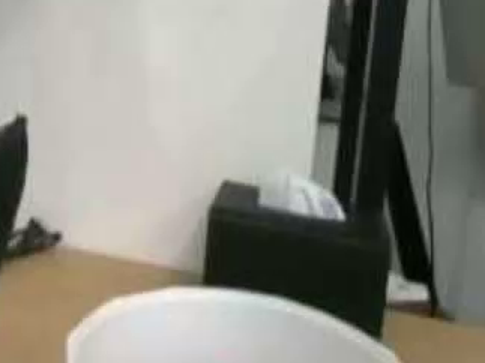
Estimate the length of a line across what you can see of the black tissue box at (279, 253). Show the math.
True size ≈ 19.6 cm
Edge pixels: (206, 234), (386, 281)
Size in the image = √((386 - 206)² + (281 - 234)²) = 186 px
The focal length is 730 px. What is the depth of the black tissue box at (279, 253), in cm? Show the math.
Depth = focal length × true size / size in the image = 730 × 19.6 / 186 = 76.9 cm
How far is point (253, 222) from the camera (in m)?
0.783
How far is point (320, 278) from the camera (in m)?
0.783
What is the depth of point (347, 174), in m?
1.158
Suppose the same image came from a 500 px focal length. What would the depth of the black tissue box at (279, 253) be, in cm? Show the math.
Depth = focal length × true size / size in the image = 500 × 19.6 / 186 = 52.7 cm
